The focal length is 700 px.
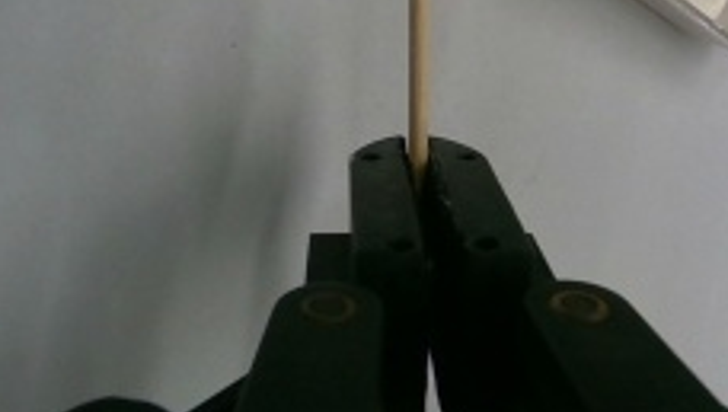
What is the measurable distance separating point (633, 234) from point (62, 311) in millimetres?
156

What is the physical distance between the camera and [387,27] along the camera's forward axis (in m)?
0.128

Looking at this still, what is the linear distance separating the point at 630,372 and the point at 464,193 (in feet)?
0.098

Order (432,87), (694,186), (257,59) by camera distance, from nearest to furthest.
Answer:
1. (257,59)
2. (432,87)
3. (694,186)

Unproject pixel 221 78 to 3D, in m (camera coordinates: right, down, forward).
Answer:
(-0.022, -0.020, 0.107)

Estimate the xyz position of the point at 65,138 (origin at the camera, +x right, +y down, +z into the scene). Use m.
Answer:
(-0.041, -0.009, 0.093)

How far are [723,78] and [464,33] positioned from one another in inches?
4.91

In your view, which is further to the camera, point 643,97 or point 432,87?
point 643,97

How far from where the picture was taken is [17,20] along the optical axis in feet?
0.285

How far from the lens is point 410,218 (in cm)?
7.9

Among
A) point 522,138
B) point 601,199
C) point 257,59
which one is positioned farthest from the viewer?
point 601,199

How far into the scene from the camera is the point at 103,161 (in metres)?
0.097

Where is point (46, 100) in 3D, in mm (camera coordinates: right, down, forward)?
(-42, -14, 91)

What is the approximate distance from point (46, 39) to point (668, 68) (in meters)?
0.171

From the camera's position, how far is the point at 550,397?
0.063 metres

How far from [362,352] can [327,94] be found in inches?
2.69

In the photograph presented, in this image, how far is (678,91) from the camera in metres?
0.205

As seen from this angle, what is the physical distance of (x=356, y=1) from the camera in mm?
122

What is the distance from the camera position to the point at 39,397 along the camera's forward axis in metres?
0.097

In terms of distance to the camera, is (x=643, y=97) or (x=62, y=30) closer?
(x=62, y=30)

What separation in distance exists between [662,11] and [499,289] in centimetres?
13.3

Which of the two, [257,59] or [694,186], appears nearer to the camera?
[257,59]

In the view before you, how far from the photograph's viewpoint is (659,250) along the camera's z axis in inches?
8.27
